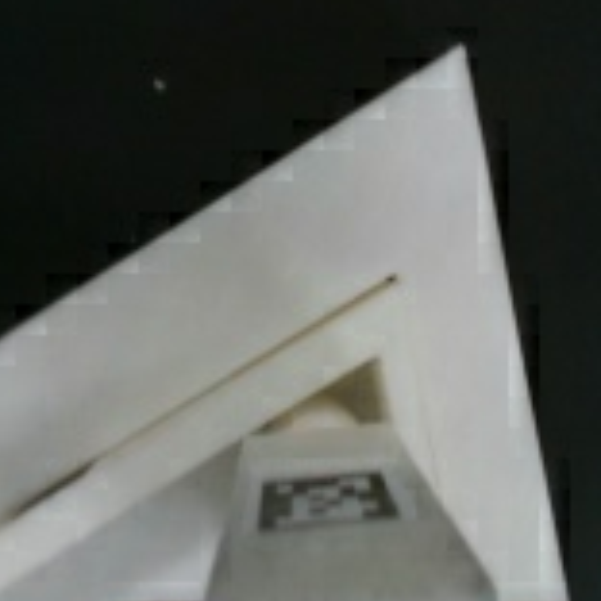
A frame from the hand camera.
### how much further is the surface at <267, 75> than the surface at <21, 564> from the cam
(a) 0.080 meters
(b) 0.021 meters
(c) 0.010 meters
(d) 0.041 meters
(b)

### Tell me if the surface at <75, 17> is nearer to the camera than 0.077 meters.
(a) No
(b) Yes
(a)

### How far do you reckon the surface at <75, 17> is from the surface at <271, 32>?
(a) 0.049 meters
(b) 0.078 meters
(a)

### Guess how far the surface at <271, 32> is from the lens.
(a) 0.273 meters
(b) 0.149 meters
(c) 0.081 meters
(b)

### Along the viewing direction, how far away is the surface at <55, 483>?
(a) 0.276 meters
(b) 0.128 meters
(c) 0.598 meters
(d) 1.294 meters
(b)

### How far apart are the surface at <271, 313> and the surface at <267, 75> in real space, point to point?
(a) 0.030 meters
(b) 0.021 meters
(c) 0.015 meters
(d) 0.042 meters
(d)

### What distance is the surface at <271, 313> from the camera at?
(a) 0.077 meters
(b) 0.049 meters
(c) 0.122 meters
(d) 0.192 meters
(c)

